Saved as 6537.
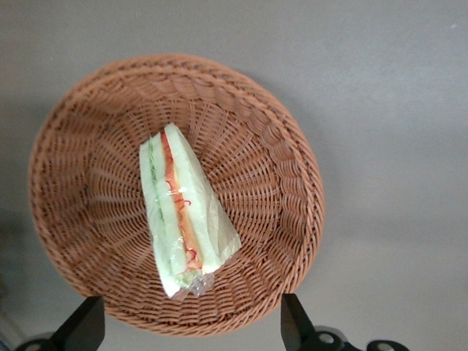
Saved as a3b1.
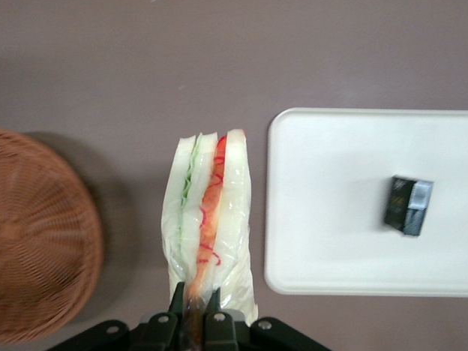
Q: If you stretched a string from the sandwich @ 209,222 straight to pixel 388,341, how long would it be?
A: It comes to 0.441 m.
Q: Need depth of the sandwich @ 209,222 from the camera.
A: It's about 0.155 m away.
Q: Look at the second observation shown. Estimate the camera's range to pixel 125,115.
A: 0.411 m.
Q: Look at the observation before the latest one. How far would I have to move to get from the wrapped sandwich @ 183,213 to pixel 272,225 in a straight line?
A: approx 0.111 m
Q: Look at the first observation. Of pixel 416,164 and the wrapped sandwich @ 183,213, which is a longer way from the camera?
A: Pixel 416,164 is more distant.
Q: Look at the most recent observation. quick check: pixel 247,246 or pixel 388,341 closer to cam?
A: Pixel 247,246 sits closer.
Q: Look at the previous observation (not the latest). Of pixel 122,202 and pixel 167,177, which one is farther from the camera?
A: I think pixel 122,202.
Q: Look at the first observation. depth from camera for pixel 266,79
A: Estimated at 0.311 m.
